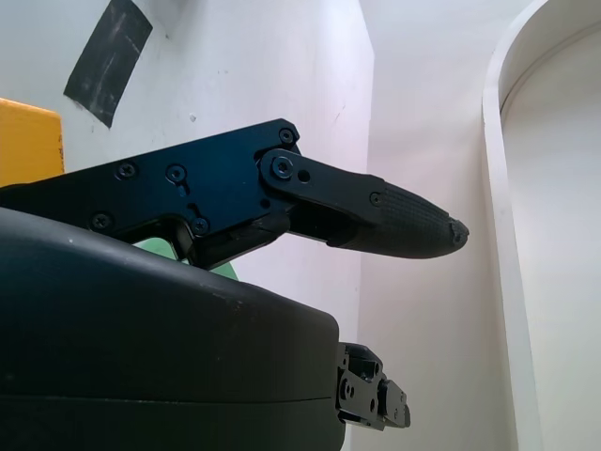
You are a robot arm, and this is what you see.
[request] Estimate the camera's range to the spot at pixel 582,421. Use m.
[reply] 0.599m
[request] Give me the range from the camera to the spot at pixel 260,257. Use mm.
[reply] 367mm
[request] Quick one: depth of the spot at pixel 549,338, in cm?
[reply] 65.4cm
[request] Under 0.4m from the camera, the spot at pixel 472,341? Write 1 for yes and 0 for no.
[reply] 0
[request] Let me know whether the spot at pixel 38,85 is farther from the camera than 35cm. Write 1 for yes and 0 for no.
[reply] 0
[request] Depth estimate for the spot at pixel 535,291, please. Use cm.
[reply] 68.8cm
